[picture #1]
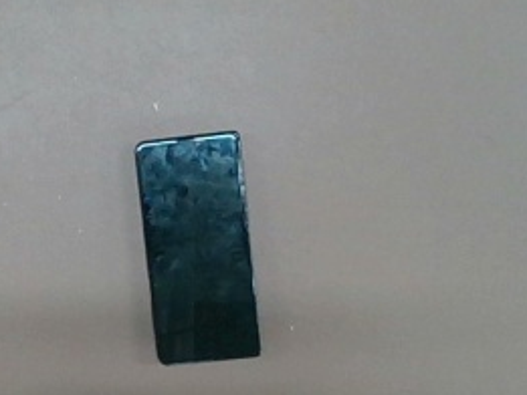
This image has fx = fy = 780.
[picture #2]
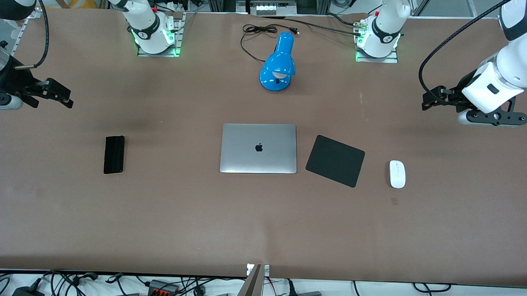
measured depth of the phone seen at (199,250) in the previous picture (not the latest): 53.7 cm
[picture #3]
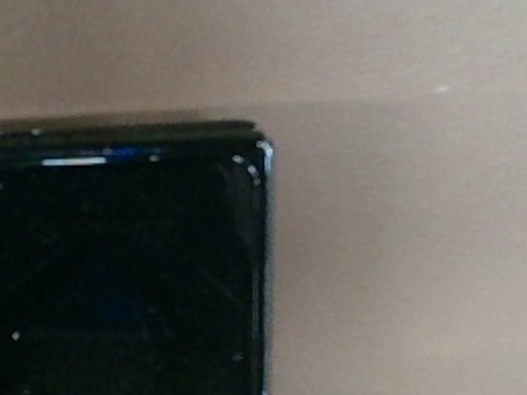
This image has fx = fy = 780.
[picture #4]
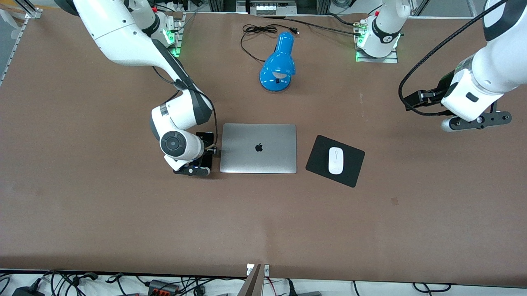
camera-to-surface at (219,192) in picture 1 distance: 53.7 cm
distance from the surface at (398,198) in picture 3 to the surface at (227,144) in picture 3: 4.9 cm
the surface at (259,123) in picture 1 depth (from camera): 54.7 cm
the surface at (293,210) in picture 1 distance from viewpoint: 55.3 cm
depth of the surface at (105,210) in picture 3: 10.9 cm
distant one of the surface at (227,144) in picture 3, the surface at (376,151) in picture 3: The surface at (376,151) in picture 3
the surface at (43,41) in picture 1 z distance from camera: 52.0 cm
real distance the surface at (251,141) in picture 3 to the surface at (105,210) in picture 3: 2.2 cm
